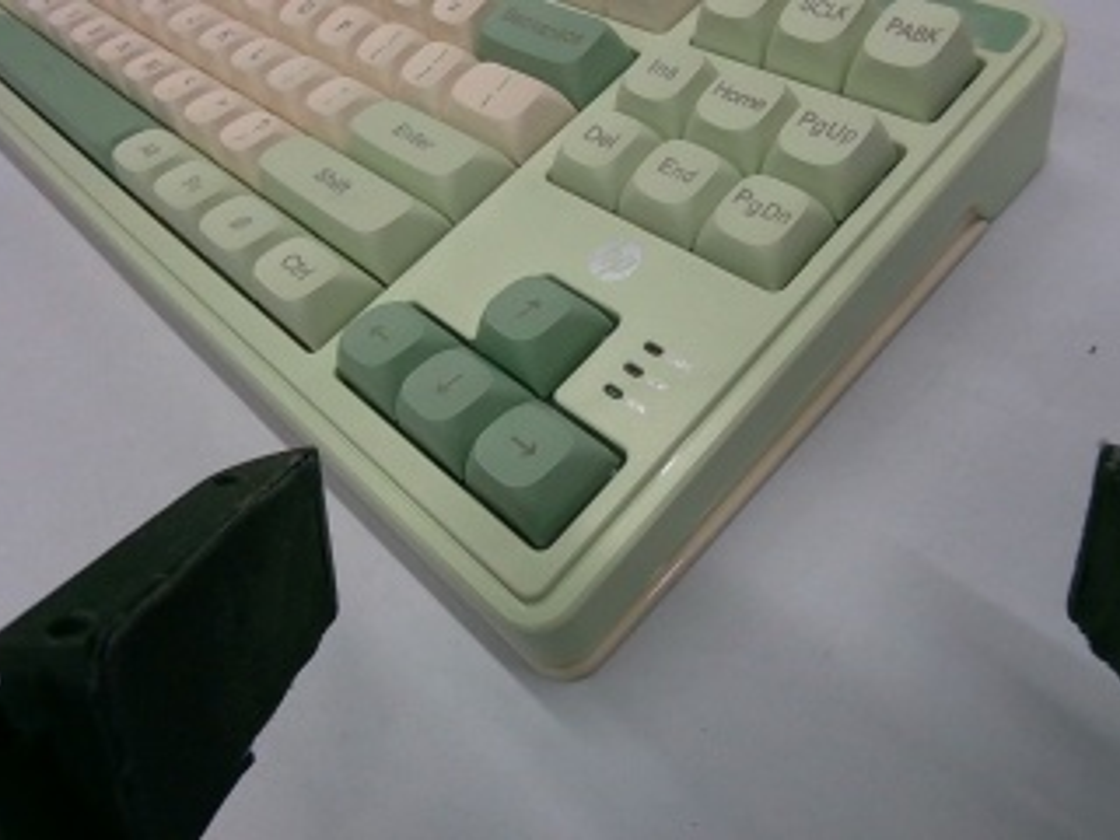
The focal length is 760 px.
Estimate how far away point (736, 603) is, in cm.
12.3
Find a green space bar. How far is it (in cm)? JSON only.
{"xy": [96, 117], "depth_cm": 19.6}
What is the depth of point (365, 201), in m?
0.151
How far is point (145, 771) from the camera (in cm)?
6.0
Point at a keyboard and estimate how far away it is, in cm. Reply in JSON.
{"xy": [551, 236], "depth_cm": 14.3}
